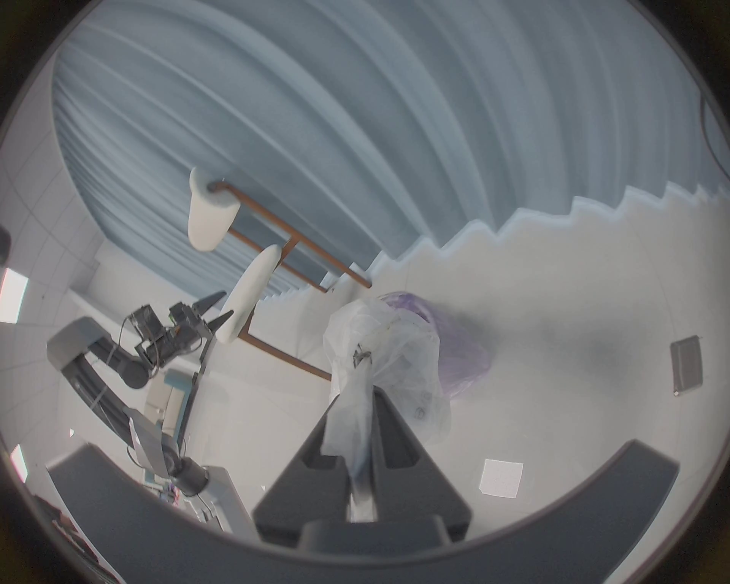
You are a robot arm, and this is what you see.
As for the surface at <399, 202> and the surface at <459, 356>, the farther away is the surface at <399, 202>.
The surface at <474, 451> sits 33.1 cm from the camera.
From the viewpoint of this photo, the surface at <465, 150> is 36.3 cm away.
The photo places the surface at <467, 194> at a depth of 53.4 cm.
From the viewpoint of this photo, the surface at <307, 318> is 109.4 cm away.
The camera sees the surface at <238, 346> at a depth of 174.6 cm.
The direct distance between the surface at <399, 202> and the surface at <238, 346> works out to 196.5 cm.
